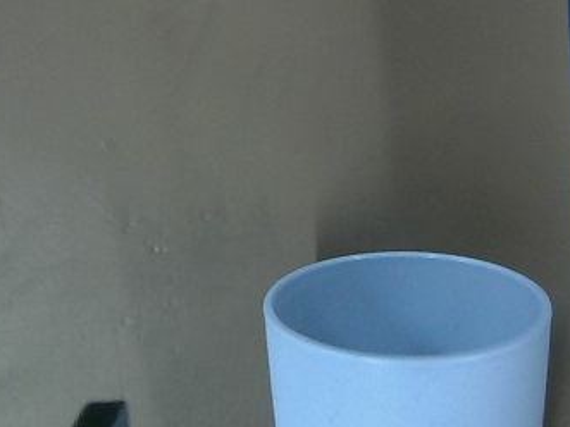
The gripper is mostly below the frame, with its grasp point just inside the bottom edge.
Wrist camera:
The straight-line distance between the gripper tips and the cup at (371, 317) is 0.097 m.
